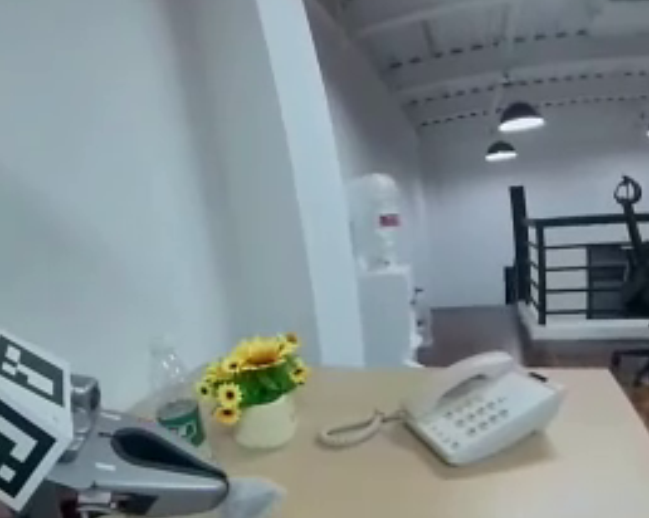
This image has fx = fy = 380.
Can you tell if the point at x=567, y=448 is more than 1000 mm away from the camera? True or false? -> False
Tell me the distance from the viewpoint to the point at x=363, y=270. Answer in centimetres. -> Roughly 198.6 cm.
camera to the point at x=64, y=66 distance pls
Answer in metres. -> It's about 0.761 m away.
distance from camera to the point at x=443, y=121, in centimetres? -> 593.3 cm or so.
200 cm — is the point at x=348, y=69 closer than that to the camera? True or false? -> False
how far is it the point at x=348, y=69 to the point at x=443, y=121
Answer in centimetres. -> approx 295.9 cm
